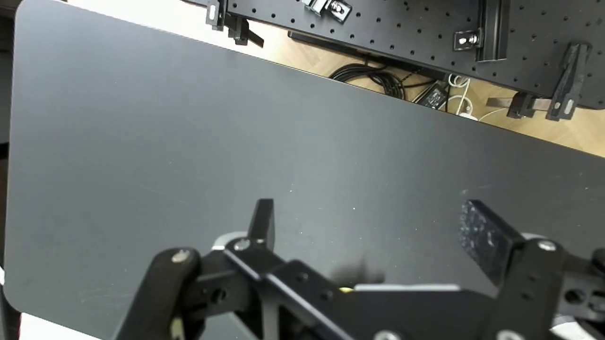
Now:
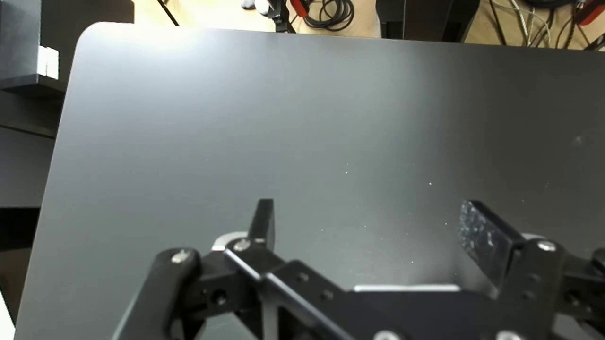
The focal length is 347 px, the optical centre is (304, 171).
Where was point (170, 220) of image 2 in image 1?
[137, 208]
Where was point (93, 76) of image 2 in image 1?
[40, 58]
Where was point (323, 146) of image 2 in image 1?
[272, 166]
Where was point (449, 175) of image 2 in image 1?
[368, 203]
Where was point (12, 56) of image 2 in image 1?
out of view
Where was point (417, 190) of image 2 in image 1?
[343, 211]
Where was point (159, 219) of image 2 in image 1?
[127, 206]
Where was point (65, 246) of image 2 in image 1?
[38, 217]
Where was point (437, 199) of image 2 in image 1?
[356, 219]
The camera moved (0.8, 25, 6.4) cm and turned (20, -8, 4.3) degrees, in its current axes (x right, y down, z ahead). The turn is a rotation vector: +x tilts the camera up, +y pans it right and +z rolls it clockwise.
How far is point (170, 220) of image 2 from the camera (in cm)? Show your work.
In image 1: (137, 208)
Lens distortion: small
With the camera's turn undone = (137, 208) rotated by (-20, 8, -4.3) degrees = (187, 347)
Disparity in y = 347 - 220 = 127 px
Pixels from centre = 347 - 171 = 176 px
Depth = (focal length * move down - pixels from centre * move ahead) / disparity = (347 * 25 - 176 * 6.4) / 127 = (8675 - 1126.4) / 127 = 7548.6 / 127 = 59.4 cm
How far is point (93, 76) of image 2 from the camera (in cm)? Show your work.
In image 1: (40, 58)
Lens distortion: small
With the camera's turn undone = (40, 58) rotated by (-20, 8, -4.3) degrees = (115, 203)
Disparity in y = 203 - 76 = 127 px
Pixels from centre = 203 - 171 = 32 px
Depth = (focal length * move down - pixels from centre * move ahead) / disparity = (347 * 25 - 32 * 6.4) / 127 = (8675 - 204.8) / 127 = 8470.2 / 127 = 66.7 cm
